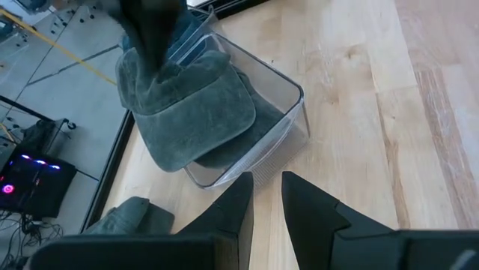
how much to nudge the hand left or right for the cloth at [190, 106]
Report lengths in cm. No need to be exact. Left by 7 centimeters
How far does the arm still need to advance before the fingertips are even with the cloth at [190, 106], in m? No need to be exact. Roughly 0.17 meters
